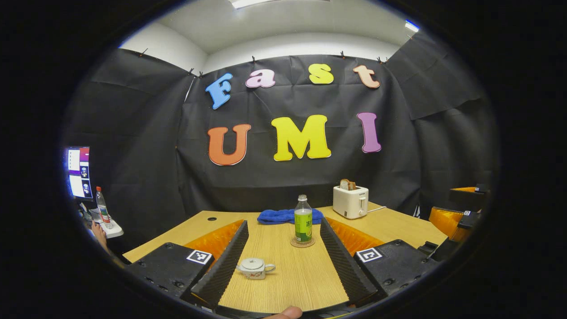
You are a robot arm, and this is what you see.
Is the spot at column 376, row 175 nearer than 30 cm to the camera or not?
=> no
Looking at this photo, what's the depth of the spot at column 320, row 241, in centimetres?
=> 42.6
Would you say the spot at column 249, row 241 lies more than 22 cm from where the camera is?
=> yes
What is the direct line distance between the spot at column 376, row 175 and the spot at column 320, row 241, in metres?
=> 0.621
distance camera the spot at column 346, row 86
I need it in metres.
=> 0.834
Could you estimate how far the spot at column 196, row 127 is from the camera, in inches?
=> 35.3
